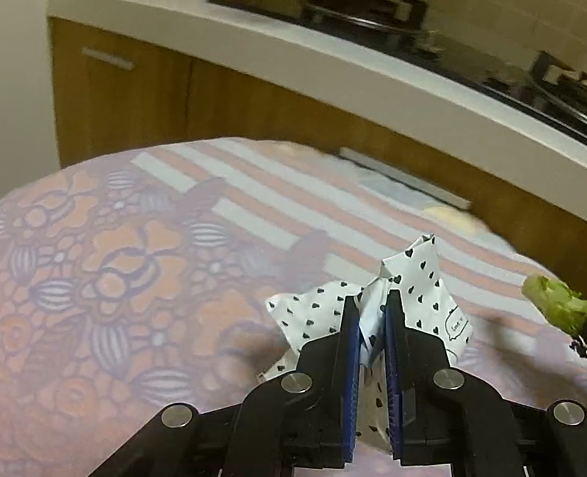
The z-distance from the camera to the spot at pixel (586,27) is 23 inches.
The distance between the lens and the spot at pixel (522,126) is 12 inches.
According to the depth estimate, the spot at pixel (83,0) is 18 inches from the camera.
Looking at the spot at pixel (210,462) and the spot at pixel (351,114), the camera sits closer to the spot at pixel (210,462).
